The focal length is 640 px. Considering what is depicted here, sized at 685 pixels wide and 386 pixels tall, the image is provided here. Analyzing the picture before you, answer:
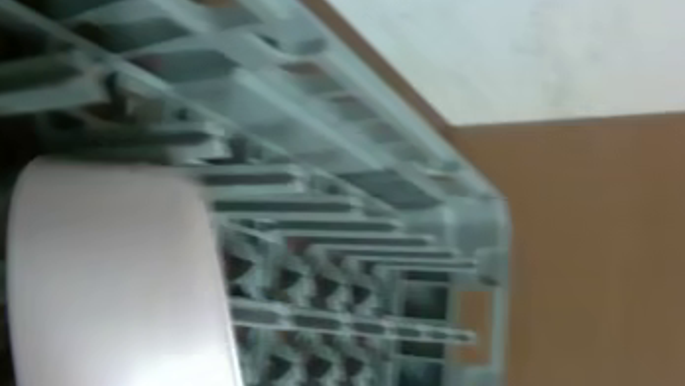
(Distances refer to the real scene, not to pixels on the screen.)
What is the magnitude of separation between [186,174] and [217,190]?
0.446 ft

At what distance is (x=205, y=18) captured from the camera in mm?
237

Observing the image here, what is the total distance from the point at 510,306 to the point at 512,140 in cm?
17.5

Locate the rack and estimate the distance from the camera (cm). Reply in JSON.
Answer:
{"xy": [327, 99], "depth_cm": 30.3}

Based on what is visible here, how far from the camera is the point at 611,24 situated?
1.591ft

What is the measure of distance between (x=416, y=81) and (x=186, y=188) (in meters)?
0.461

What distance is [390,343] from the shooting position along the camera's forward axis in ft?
1.664

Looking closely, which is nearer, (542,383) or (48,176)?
(48,176)

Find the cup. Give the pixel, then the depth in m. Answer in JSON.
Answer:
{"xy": [130, 335], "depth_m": 0.145}

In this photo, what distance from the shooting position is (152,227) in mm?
157

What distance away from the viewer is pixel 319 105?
31.1 cm

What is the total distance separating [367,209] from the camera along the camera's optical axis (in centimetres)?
45.5

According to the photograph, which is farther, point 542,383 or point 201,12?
point 542,383

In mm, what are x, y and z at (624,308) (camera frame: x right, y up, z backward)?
(262, -109, -617)

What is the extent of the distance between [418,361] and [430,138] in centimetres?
22.9

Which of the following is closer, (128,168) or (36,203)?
(36,203)

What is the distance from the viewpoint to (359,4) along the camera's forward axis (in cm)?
47.8

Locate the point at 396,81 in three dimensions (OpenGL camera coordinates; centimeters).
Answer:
(4.7, 10.0, -59.3)

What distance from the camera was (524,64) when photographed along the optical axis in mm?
558
